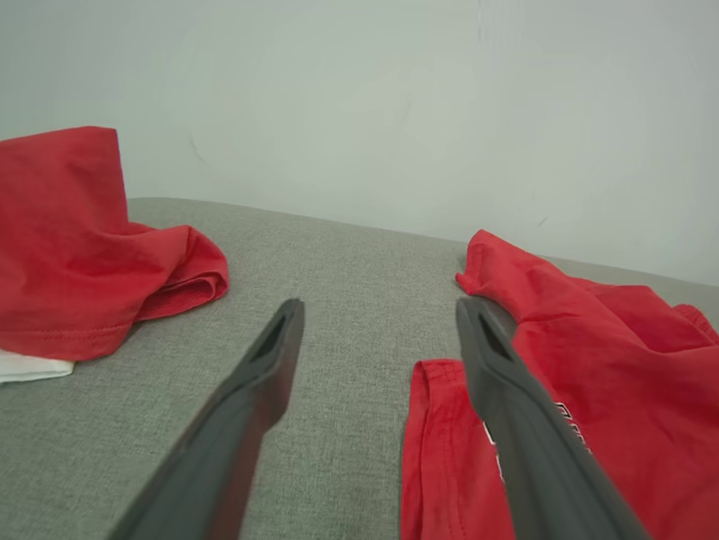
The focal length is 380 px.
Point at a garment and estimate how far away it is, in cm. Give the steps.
Location: (49, 273)
Opposite edges: (59, 131), (61, 359)
Apparent span = √((61 - 59)² + (359 - 131)²) = 228 px
Actual span ≈ 12.8 cm
Depth = focal length · actual span / apparent span = 380 · 12.8 / 228 = 21.3 cm
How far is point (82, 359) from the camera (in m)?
0.203
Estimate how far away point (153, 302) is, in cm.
24.7
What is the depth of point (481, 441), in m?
0.180
